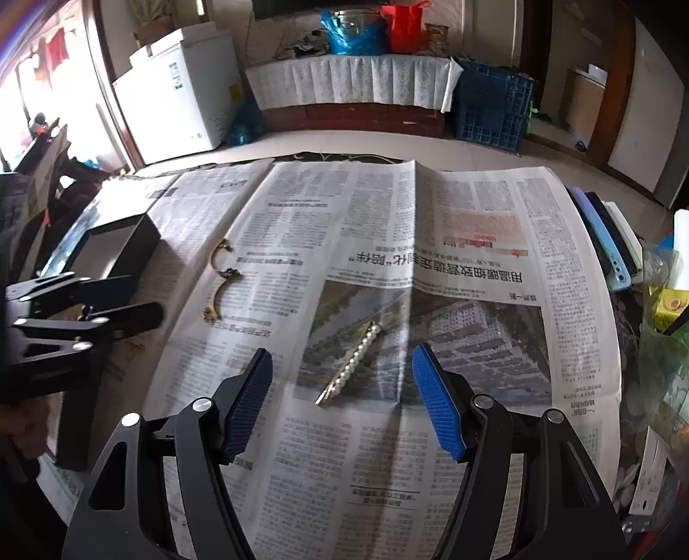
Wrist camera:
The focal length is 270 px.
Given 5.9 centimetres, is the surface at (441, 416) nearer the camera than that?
No.
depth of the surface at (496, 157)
118 centimetres.
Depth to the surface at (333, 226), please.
25 centimetres.
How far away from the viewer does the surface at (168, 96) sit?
106 centimetres.
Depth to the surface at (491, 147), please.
125 centimetres.
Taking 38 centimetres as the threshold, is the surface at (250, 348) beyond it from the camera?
No.
